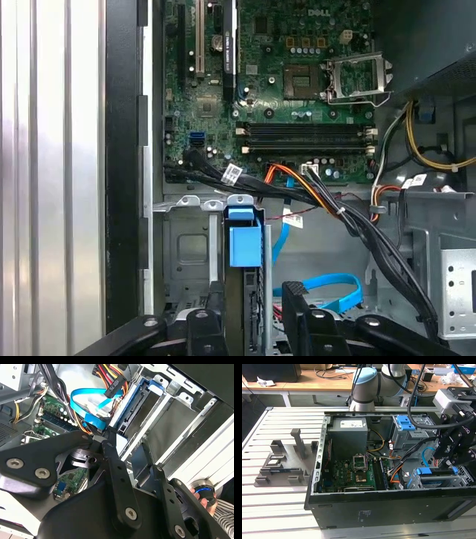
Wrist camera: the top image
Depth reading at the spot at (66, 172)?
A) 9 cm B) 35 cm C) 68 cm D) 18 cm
B) 35 cm
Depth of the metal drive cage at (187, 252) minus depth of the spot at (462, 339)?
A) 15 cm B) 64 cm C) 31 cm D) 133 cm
A) 15 cm
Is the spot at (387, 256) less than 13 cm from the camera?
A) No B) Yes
A) No
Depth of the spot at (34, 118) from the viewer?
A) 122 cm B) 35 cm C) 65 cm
B) 35 cm
